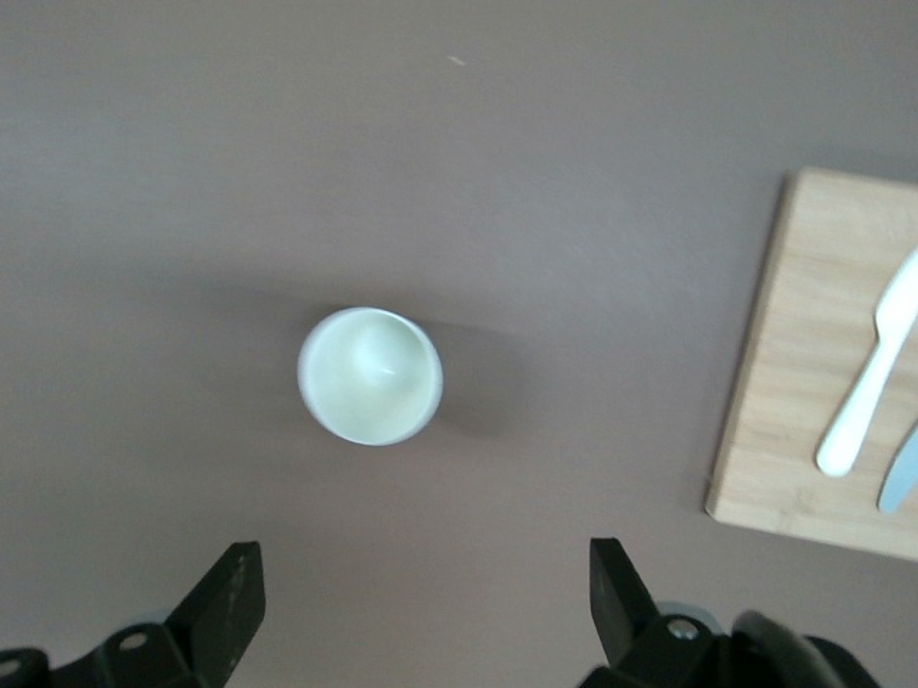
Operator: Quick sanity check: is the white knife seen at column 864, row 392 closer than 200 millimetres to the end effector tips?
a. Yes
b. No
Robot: b
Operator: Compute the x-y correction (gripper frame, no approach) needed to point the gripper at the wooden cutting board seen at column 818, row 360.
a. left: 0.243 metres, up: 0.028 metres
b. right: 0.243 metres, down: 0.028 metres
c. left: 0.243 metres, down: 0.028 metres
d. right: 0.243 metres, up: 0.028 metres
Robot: d
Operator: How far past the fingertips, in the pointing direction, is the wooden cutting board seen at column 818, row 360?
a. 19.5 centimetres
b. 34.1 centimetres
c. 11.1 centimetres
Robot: a
